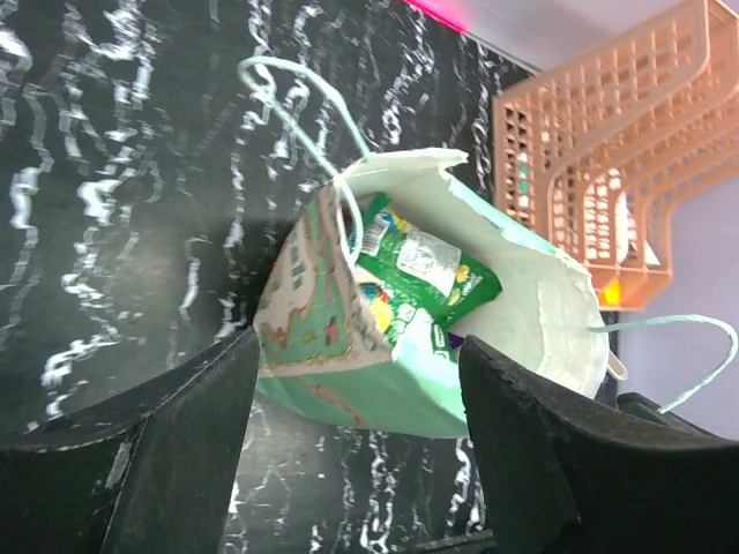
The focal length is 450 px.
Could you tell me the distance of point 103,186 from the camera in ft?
1.311

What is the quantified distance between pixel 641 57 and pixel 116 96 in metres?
0.547

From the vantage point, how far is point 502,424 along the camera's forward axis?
9.7cm

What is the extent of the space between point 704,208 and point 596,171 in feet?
1.021

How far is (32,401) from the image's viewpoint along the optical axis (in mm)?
365

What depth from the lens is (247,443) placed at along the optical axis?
45.5cm

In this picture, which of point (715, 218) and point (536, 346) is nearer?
point (536, 346)

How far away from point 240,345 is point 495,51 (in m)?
0.710

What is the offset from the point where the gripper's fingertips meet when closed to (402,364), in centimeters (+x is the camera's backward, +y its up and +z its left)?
(-9.9, -2.7, -2.4)

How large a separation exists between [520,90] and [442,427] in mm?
523

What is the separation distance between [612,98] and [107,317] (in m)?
0.584

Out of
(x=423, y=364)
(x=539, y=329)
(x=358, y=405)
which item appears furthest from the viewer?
(x=539, y=329)

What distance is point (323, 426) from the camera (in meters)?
0.500

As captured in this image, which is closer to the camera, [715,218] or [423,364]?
[423,364]

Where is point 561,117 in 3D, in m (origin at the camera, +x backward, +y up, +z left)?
(-0.581, 0.211, -0.259)

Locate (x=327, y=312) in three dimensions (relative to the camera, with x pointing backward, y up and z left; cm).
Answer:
(-27.0, -1.9, 2.0)

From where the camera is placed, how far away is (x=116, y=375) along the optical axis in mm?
397

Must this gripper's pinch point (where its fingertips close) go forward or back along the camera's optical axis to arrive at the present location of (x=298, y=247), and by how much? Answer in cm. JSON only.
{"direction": "forward", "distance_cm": 15.4}

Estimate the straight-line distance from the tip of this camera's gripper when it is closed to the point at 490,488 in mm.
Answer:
61

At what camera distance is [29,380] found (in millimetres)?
364

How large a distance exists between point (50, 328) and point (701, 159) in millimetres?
830

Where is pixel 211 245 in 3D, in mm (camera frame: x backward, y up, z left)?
(-447, 35, 148)

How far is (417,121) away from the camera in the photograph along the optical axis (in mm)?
596

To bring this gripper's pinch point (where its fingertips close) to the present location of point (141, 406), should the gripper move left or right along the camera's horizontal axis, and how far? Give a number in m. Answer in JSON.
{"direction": "left", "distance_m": 0.039}

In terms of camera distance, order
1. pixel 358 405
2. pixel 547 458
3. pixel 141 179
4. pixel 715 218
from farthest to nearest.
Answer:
1. pixel 715 218
2. pixel 141 179
3. pixel 358 405
4. pixel 547 458

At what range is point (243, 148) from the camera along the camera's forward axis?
0.469m

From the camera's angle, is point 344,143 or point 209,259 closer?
point 209,259
